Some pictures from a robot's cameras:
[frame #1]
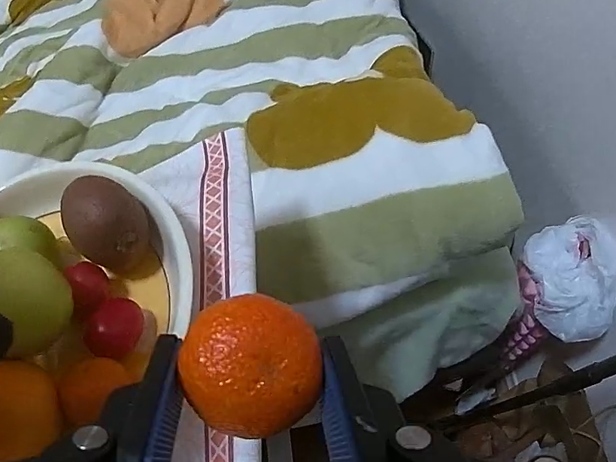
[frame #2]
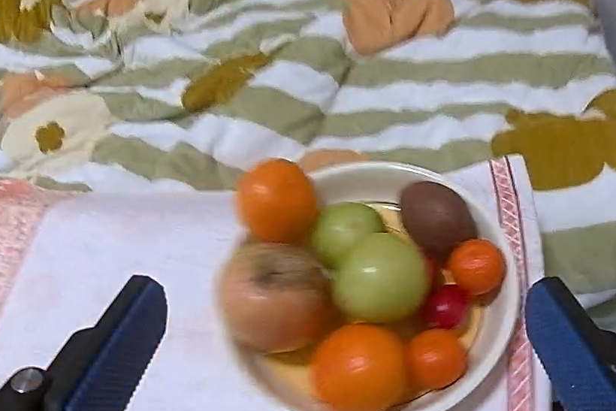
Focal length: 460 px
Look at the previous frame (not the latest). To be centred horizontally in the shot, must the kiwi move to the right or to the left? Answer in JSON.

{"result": "right"}

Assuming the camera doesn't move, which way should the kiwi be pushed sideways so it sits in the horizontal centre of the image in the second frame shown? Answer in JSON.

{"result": "left"}

